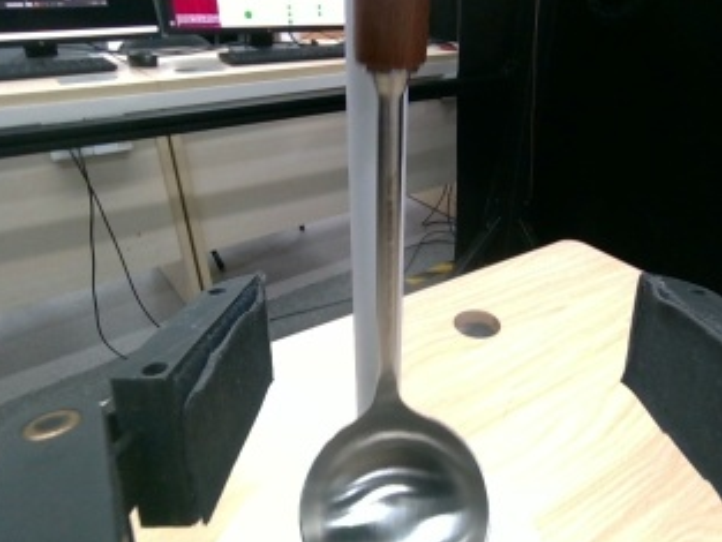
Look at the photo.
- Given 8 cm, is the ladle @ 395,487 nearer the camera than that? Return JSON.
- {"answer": false}
